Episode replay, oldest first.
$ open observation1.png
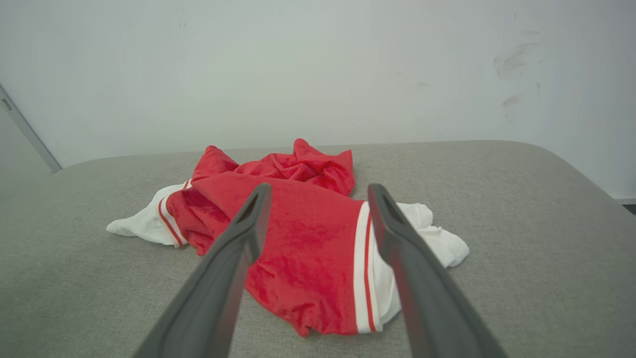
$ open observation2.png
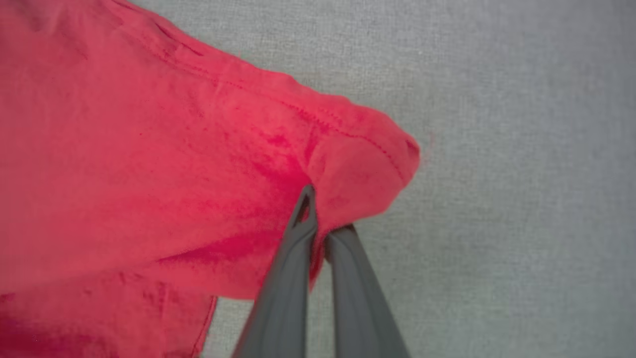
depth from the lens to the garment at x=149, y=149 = 15.5 cm
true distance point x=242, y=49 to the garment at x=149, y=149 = 9.2 cm
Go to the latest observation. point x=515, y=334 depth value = 17.3 cm
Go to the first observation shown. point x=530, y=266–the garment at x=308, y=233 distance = 22.4 cm
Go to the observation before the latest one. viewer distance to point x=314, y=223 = 25.2 cm
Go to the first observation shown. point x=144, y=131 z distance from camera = 73.2 cm
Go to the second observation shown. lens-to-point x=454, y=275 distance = 17.0 cm
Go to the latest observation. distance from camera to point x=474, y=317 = 17.1 cm
